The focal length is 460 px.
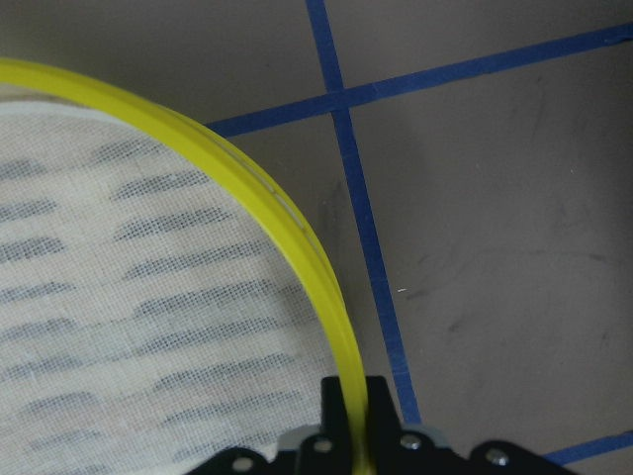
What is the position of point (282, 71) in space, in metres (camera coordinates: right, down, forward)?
(-0.022, -0.091, 0.255)

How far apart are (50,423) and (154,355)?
0.170 feet

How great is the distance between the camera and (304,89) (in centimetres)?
25.6

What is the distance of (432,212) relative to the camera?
26.4 cm

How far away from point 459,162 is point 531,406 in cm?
15.2

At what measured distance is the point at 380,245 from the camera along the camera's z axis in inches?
10.39

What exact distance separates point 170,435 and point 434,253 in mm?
166

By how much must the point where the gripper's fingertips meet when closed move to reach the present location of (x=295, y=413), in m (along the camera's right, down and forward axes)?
(-0.022, 0.011, 0.023)

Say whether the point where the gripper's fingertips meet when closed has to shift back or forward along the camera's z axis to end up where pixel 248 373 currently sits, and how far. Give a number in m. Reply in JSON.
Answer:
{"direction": "forward", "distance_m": 0.024}

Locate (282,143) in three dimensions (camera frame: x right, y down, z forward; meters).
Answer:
(-0.023, -0.051, 0.258)

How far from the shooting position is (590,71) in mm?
264

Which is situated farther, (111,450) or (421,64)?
(421,64)

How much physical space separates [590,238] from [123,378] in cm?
26.1

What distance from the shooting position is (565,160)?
0.874 feet

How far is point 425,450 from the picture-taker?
110 mm

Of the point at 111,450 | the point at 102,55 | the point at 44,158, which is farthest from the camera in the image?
the point at 102,55

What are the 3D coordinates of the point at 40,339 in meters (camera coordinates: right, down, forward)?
(-0.113, 0.042, 0.183)

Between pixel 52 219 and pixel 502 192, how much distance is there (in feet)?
0.75

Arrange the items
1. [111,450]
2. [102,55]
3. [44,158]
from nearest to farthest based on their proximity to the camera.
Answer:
[44,158]
[111,450]
[102,55]

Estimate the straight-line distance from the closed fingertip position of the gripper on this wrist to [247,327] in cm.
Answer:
5.1

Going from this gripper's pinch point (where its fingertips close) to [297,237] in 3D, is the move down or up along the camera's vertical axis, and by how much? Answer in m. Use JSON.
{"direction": "up", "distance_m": 0.059}

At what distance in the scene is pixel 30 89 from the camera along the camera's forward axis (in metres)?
0.14

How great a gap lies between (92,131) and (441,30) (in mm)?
194

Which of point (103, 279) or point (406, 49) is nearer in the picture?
point (103, 279)

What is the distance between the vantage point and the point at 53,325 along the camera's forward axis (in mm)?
182

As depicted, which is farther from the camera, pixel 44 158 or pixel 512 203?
pixel 512 203

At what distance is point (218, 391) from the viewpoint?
0.19 metres
